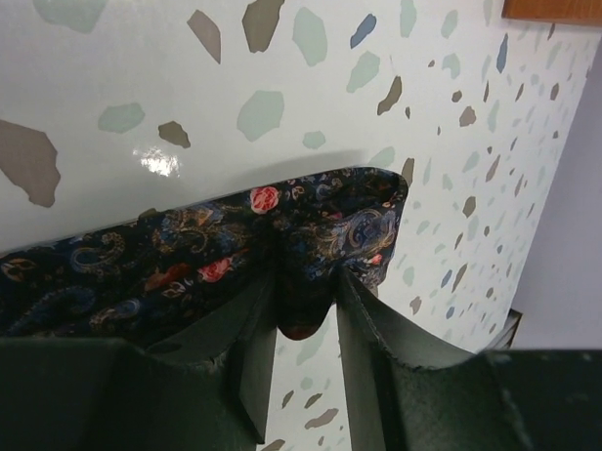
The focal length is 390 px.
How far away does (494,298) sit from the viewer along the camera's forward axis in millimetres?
414

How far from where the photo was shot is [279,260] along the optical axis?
13.5 cm

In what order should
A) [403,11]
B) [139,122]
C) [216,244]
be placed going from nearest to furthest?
[139,122] → [216,244] → [403,11]

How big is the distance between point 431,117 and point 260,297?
13.9 cm

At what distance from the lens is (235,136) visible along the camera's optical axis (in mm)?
122

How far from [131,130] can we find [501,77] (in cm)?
22.6

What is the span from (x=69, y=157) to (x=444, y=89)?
17.3cm

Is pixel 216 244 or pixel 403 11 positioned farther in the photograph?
pixel 403 11

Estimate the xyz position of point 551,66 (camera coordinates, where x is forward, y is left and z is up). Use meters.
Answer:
(0.287, -0.191, 0.121)

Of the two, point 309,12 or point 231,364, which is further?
point 309,12

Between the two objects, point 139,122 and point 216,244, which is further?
point 216,244

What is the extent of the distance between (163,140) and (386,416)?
8.8 centimetres

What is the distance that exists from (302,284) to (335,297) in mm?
19

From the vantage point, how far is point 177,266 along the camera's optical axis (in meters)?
0.114

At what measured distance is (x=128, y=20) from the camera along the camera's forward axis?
9.1 centimetres

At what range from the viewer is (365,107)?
159 mm

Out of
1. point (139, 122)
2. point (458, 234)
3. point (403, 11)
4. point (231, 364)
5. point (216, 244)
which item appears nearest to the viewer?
point (231, 364)

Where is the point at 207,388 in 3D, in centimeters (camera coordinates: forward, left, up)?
(5.4, 1.3, -2.3)

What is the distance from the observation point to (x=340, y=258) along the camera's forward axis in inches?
5.31

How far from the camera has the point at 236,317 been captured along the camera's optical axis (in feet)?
0.309

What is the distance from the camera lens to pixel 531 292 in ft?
1.613

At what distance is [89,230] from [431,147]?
0.558ft

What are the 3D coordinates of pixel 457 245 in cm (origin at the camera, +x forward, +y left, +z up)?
(28.2, -11.6, -1.5)
